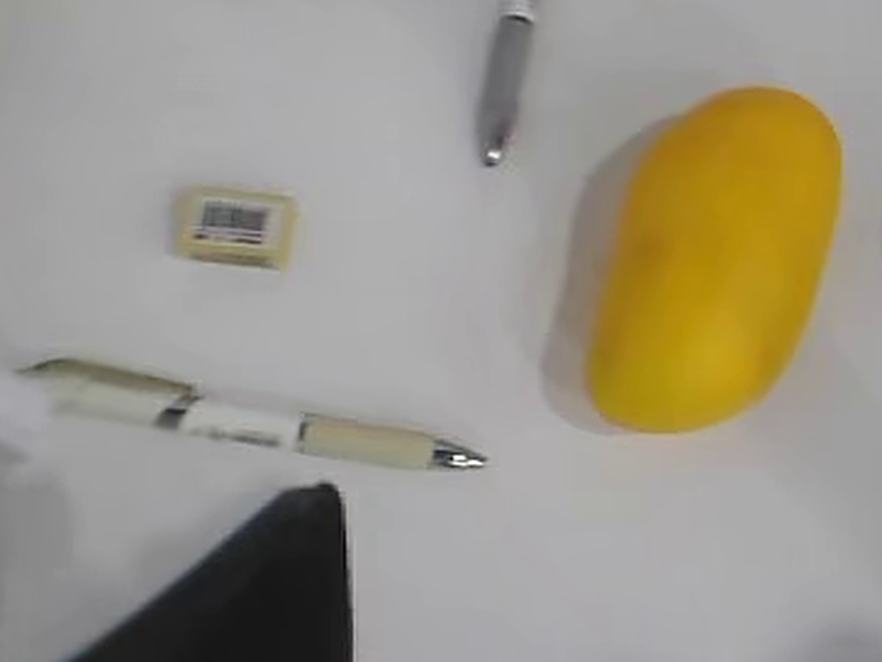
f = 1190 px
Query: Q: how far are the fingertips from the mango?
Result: 8.9 inches
